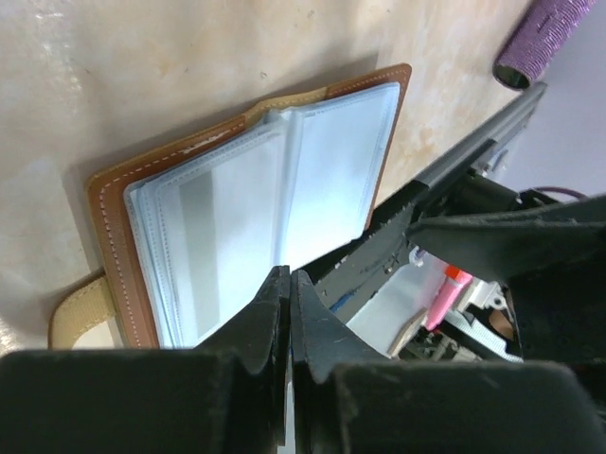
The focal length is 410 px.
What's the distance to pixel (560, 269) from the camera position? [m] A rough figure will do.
0.19
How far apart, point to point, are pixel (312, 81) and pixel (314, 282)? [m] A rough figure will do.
0.16
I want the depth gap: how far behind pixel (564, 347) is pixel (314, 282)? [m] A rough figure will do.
0.12
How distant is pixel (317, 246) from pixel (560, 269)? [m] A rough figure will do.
0.12
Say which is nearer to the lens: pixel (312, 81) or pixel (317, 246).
pixel (312, 81)
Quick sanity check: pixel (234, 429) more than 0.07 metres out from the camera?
no
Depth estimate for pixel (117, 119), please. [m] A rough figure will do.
0.11
